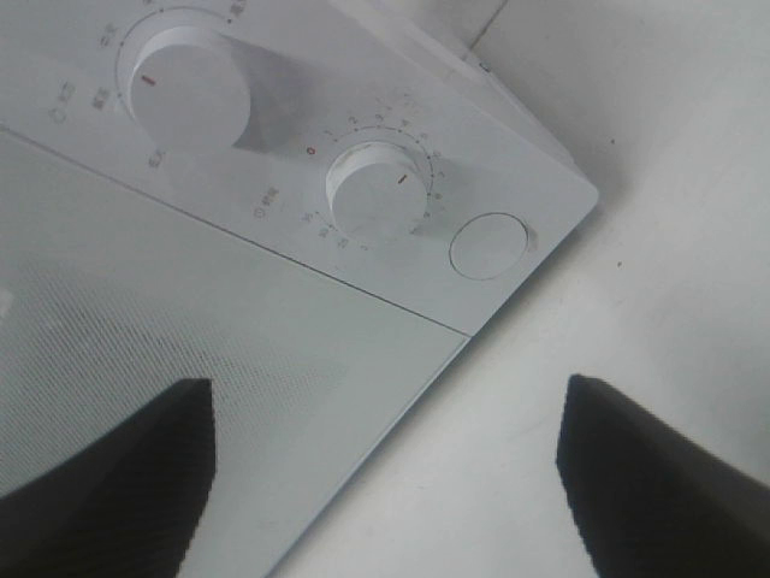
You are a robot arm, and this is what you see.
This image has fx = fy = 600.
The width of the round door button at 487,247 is 3.4 cm.
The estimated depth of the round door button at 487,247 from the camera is 26.3 cm.
